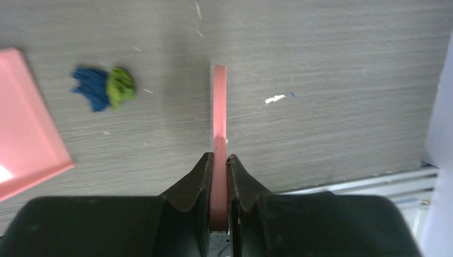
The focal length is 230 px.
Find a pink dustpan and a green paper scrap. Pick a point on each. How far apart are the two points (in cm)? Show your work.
Pink dustpan: pixel (35, 158), depth ≈ 28.5 cm
Green paper scrap: pixel (120, 83), depth ≈ 27.1 cm
Difference across the image ≈ 14.4 cm
Depth difference = 28.5 - 27.1 = 1.4 cm
Total distance = sqrt(difference across the image^2 + depth difference^2) = sqrt(14.4^2 + 1.4^2) = 14.5 cm
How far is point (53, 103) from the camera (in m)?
0.272
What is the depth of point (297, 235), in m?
0.031
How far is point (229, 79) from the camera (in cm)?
30.4
